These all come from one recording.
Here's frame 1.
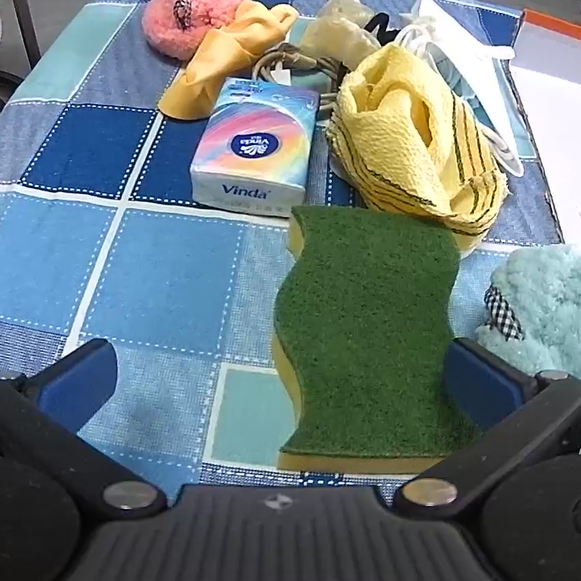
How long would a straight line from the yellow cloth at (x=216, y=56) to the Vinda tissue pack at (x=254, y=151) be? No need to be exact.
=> It's about 69mm.
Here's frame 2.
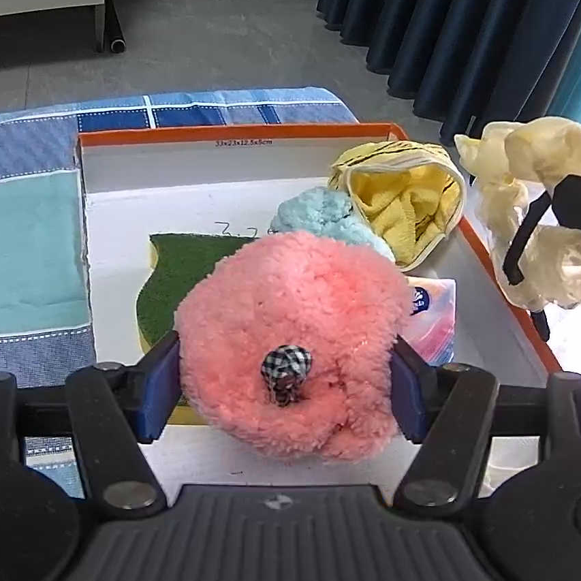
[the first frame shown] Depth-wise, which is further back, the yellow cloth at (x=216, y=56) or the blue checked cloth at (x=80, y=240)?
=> That's the yellow cloth.
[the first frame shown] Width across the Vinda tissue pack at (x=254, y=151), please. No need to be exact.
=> About 45mm across.
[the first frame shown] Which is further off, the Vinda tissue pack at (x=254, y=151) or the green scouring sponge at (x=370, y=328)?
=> The Vinda tissue pack is the more distant one.
